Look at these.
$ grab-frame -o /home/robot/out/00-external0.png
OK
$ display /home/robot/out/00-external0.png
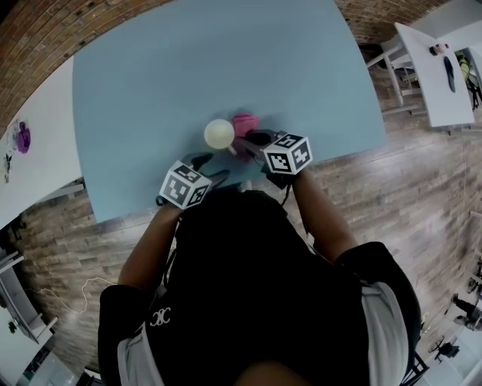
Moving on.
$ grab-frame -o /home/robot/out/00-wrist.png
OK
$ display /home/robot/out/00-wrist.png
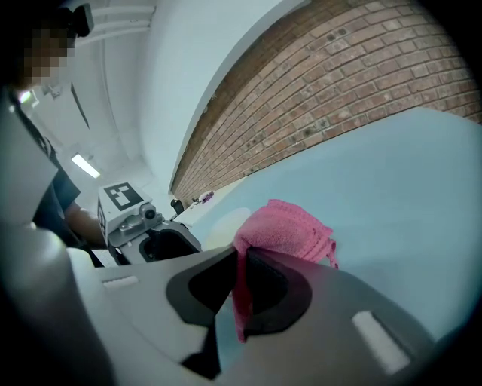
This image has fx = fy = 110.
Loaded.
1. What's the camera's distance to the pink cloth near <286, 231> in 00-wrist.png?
Maybe 0.099 m.
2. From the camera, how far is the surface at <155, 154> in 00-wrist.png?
I'd estimate 1.803 m.
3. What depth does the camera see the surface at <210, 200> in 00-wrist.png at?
About 1.052 m.
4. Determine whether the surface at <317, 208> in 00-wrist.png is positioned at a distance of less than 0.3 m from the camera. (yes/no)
Yes.
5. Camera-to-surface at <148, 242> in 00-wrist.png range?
It's 0.138 m away.
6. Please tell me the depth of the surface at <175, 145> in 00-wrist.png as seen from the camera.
The camera is 1.182 m from the surface at <175, 145> in 00-wrist.png.
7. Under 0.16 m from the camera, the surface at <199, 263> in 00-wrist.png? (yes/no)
Yes.
